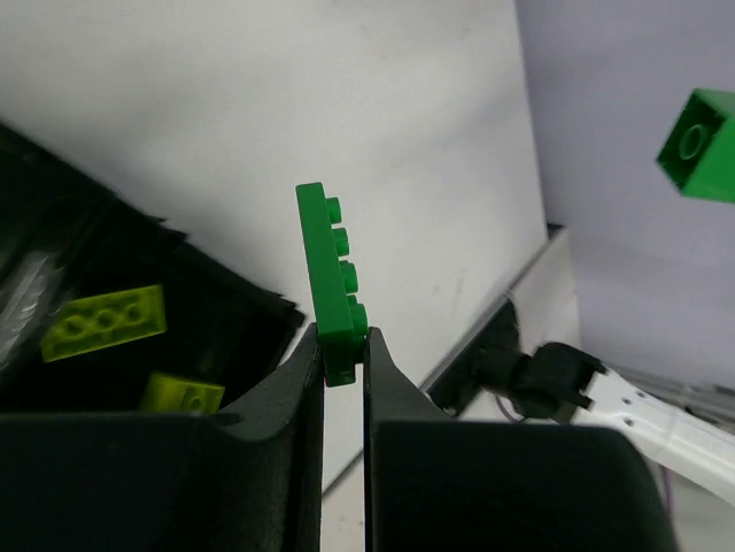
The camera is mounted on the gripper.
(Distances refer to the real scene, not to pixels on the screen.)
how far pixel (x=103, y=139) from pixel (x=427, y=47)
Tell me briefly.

The distance from pixel (x=103, y=139) to pixel (x=427, y=47) is 317 mm.

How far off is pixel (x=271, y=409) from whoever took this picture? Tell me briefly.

The z-distance from the camera to pixel (x=271, y=409) is 79 mm.

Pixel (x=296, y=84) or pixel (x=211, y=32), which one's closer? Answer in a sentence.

Out of pixel (x=211, y=32) and pixel (x=296, y=84), closest to the camera is pixel (x=211, y=32).

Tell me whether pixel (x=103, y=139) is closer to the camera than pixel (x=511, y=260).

Yes.

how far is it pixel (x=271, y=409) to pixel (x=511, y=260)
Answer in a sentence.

A string stretched from pixel (x=271, y=409) to pixel (x=511, y=260) would measure 596 mm.

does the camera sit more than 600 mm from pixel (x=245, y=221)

No.

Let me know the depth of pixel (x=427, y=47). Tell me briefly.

From the lens, pixel (x=427, y=47) is about 444 mm away.

